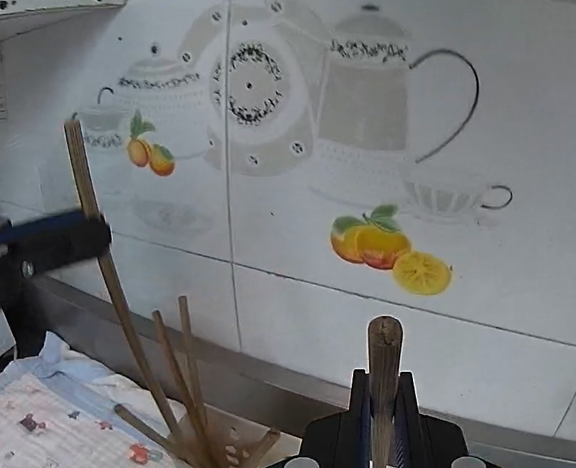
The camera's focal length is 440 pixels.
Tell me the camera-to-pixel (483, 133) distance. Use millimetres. 265 mm
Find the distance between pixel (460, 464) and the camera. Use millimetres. 71 mm
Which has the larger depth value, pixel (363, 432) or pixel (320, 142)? pixel (320, 142)
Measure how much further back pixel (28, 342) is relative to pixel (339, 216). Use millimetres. 303 mm
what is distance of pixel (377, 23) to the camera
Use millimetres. 271 mm
